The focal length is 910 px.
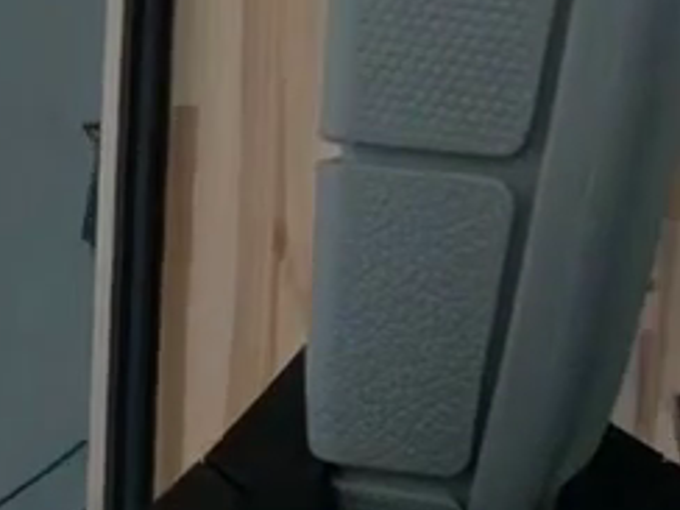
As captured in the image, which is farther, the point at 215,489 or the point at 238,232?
the point at 238,232

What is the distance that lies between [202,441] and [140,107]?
17.9 centimetres

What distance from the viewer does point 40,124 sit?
147.5 cm

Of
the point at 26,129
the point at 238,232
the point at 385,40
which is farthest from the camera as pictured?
the point at 26,129

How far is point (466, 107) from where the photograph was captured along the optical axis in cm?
6.2

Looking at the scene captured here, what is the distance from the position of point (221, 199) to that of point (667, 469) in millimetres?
406

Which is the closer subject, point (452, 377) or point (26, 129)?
point (452, 377)

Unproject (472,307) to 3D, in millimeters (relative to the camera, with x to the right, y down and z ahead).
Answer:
(10, 4, 66)

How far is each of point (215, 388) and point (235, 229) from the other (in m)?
0.08

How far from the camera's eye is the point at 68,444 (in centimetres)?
148.6

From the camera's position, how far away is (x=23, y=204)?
4.899ft

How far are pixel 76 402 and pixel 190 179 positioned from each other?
1.10 m

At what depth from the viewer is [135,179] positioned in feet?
1.54

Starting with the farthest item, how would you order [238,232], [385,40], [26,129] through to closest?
1. [26,129]
2. [238,232]
3. [385,40]

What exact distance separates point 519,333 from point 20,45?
5.105 feet

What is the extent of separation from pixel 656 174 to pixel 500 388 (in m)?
0.02

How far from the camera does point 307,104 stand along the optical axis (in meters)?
0.45

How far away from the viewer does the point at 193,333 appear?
1.564 ft

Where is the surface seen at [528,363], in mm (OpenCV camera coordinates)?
(14, 8, 67)

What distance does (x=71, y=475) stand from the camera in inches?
58.55

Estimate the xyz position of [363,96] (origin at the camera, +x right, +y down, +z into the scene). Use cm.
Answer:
(0.2, -1.1, 6.3)

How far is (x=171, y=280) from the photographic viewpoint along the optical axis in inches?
18.87

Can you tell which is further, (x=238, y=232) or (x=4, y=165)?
(x=4, y=165)
